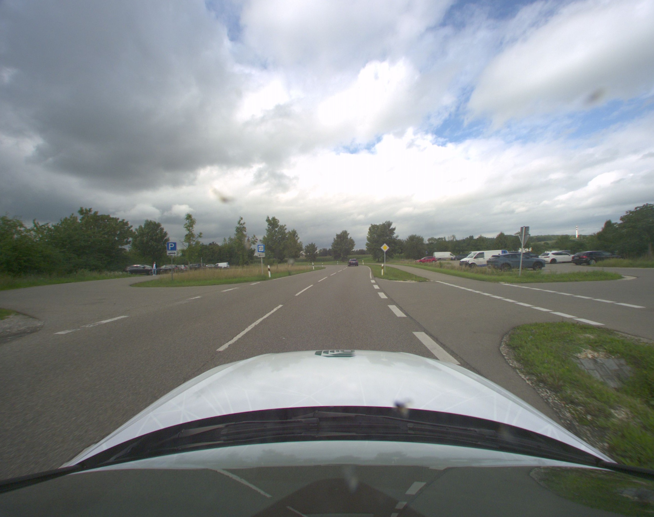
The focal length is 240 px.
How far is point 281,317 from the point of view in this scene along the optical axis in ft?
20.9

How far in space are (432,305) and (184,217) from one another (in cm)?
2134

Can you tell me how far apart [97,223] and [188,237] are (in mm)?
27719

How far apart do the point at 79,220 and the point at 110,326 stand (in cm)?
4599

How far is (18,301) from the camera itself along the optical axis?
10232mm

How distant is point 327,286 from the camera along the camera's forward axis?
1289cm

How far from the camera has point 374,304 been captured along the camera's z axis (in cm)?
788

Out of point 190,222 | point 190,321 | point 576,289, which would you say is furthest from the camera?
point 190,222

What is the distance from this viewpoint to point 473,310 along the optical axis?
682 centimetres

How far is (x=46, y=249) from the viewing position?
83.1 feet

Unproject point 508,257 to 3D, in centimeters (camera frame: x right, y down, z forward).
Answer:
(1551, 3, 2141)

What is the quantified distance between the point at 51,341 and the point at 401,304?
819 cm

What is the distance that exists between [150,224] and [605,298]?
209 ft

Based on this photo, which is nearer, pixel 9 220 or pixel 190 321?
pixel 190 321

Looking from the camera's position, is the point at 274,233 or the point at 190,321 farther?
the point at 274,233

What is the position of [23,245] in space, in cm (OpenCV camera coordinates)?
(-2670, -97, 2119)

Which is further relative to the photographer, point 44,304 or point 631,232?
point 631,232

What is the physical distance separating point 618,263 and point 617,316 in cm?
2422

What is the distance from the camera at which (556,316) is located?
603 centimetres

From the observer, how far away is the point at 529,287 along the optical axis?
1111cm

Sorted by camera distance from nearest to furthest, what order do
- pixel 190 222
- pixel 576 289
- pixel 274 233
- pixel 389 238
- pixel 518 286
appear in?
pixel 576 289 < pixel 518 286 < pixel 190 222 < pixel 274 233 < pixel 389 238

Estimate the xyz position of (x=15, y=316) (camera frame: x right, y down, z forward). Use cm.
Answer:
(-899, 167, 697)

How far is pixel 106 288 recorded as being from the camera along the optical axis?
1523cm
